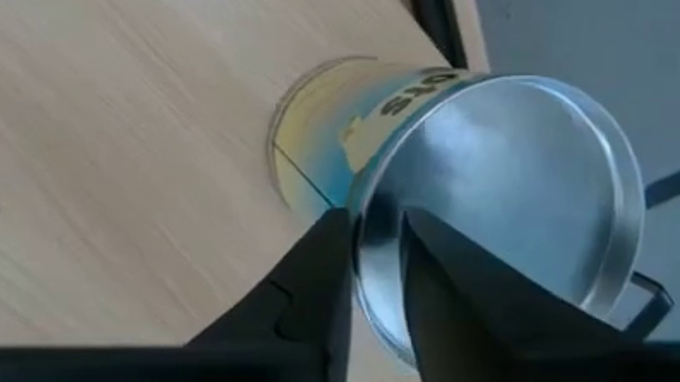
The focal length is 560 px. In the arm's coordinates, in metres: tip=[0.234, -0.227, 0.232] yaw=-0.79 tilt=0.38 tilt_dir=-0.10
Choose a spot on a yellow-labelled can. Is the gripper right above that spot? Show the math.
Yellow-labelled can: pixel (453, 153)
Going straight down, the gripper lands at: (308, 184)
Error right in the image ~ 0.016 m
Error up in the image ~ 0.015 m
Image right, in the arm's axes = (cos(yaw), sin(yaw)) = (cos(-0.79), sin(-0.79)) = (0.704, -0.710)
Image up, in the arm's axes = (-sin(yaw), cos(yaw)) = (0.710, 0.704)
Move = error right * image right + error up * image up = 0.016 * (0.704, -0.710) + 0.015 * (0.710, 0.704) = (0.022, -0.001) m
Target = tip + move = (0.234, -0.227) + (0.022, -0.001) = (0.256, -0.228) m
Distance to move = sqrt(0.022**2 + (-0.001)**2) = 0.022 m
Lined up (within 0.02 m)? 0.022 >= 0.02, so no
